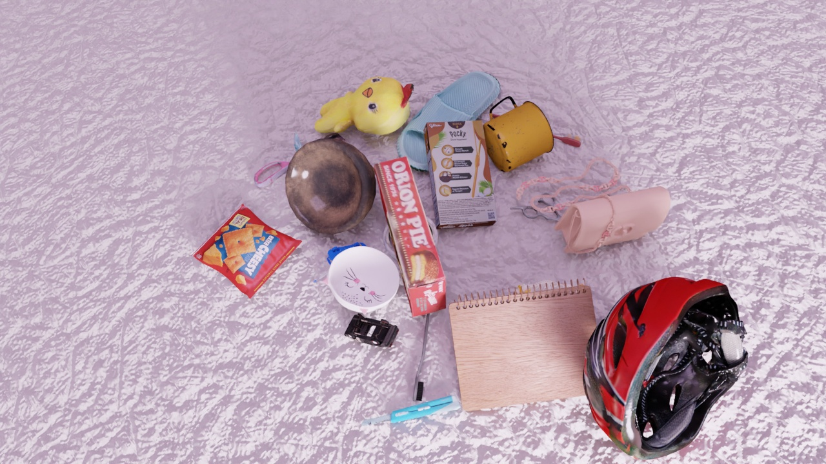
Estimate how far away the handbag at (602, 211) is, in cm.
96.8
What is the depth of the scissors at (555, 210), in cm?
101.3
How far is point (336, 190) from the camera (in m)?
0.985
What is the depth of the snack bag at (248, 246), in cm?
102.2
